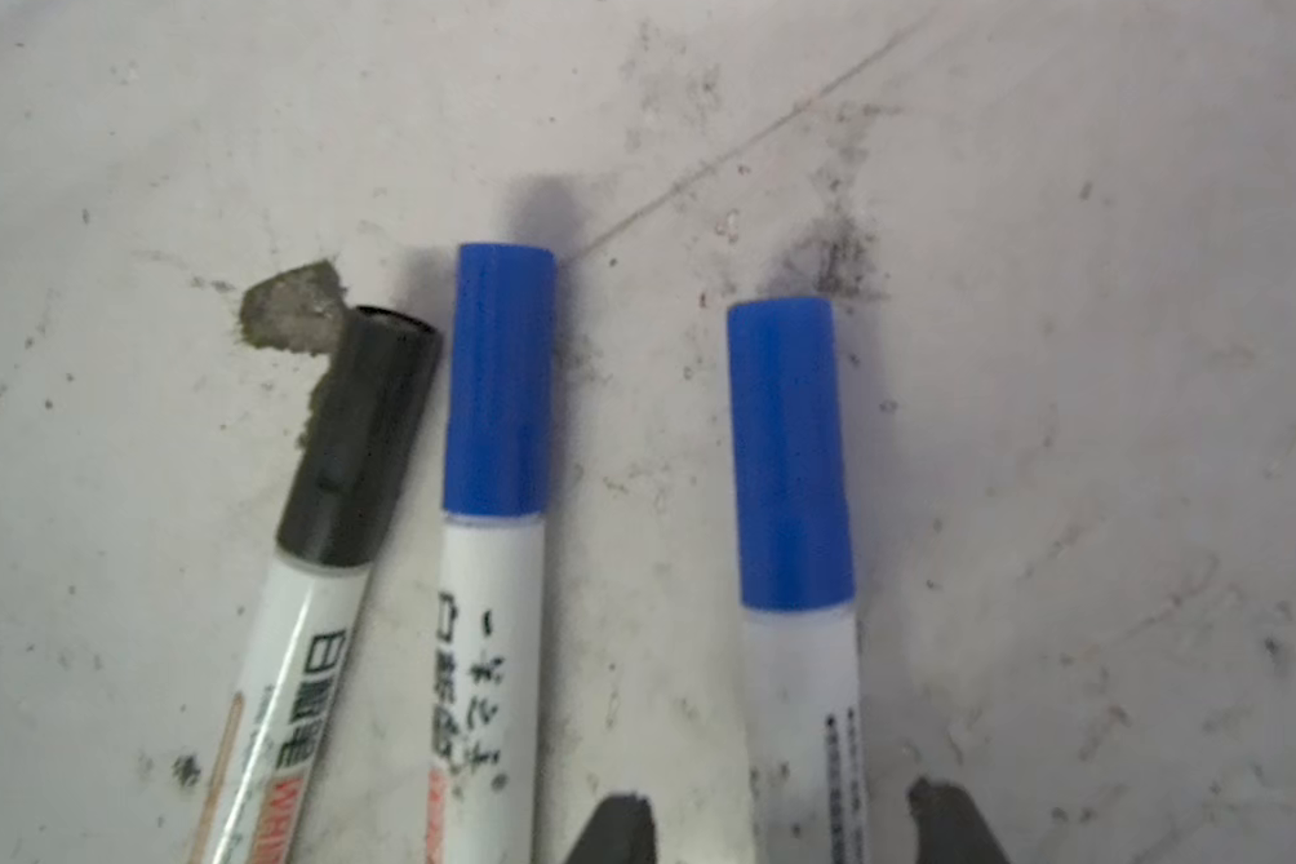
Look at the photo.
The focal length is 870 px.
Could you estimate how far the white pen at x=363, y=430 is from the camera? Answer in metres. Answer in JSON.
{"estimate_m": 0.123}

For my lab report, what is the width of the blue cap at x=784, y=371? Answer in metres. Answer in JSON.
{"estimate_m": 0.013}

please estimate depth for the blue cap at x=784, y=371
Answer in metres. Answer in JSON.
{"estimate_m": 0.102}

